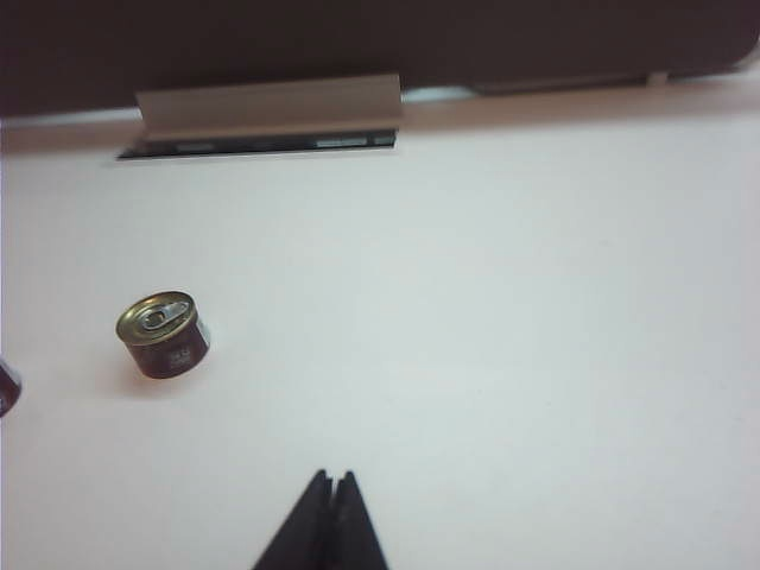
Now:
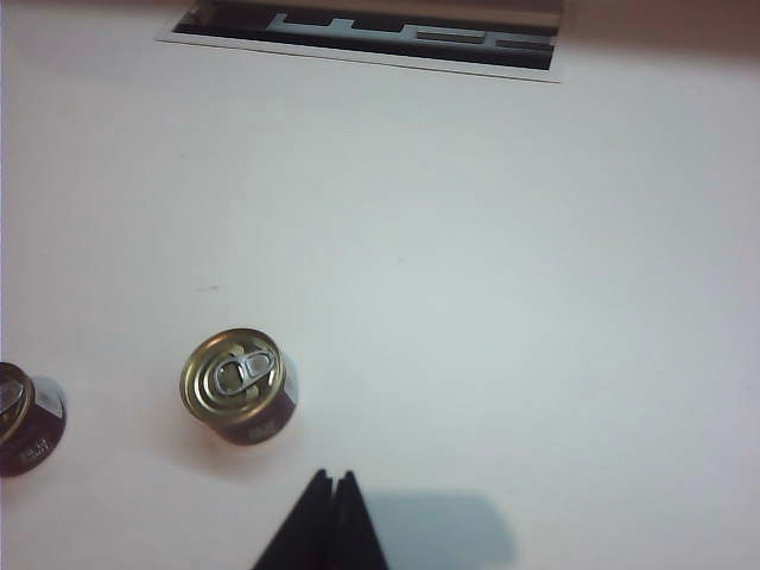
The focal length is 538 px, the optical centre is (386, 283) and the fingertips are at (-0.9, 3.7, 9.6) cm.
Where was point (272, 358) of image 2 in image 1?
[187, 305]
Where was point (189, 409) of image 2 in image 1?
[122, 337]
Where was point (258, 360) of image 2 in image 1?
[176, 307]
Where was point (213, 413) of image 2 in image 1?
[140, 338]
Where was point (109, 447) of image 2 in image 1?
[57, 398]
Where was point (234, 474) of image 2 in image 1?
[158, 396]
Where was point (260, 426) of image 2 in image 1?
[179, 351]
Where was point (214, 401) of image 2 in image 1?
[143, 332]
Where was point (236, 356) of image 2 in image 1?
[160, 308]
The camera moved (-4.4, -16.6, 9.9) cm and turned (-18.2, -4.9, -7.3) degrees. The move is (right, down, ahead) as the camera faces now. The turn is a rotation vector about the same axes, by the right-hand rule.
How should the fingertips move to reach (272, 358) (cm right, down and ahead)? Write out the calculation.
Same point in image 1: (187, 305)
Lens distortion: small
Corrected for the turn = (187, 305) rotated by (18.2, 4.9, 7.3) degrees = (240, 109)
Shift in y = 109 − 358 = -249 px
Pixels from centre = 109 − 283 = -174 px
Depth = (focal length × move down − pixels from centre × move ahead) / shift = (538 × (-16.6) − (-174) × 9.9) / (-249) = (-8930.8 − (-1722.6)) / (-249) = -7208.2 / (-249) = 28.9 cm
Right of the camera = (x − centre x) × depth / focal length = (272 − 386) × 28.9 / 538 = -6.1 cm
Down from the camera = (y − centre y) × depth / focal length = (358 − 283) × 28.9 / 538 = 4.0 cm
Offset = (right, down, depth) − fingertips = (-6.1, 4.0, 28.9) − (-0.9, 3.7, 9.6) = (-5.2, 0.3, 19.3) cm
Would closing now pinch that exact spot? no
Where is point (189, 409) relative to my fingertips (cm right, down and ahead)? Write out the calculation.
Same point in image 1: (122, 337)
Lens distortion: small
Corrected for the turn = (122, 337) rotated by (18.2, 4.9, 7.3) degrees = (177, 134)
Shift in y = 134 − 409 = -275 px
Pixels from centre = 134 − 283 = -149 px
Depth = (focal length × move down − pixels from centre × move ahead) / shift = (538 × (-16.6) − (-149) × 9.9) / (-275) = (-8930.8 − (-1475.1)) / (-275) = -7455.7 / (-275) = 27.1 cm
Right of the camera = (x − centre x) × depth / focal length = (189 − 386) × 27.1 / 538 = -9.9 cm
Down from the camera = (y − centre y) × depth / focal length = (409 − 283) × 27.1 / 538 = 6.3 cm
Offset = (right, down, depth) − fingertips = (-9.9, 6.3, 27.1) − (-0.9, 3.7, 9.6) = (-9.0, 2.6, 17.5) cm
Would closing now pinch that exact spot? no
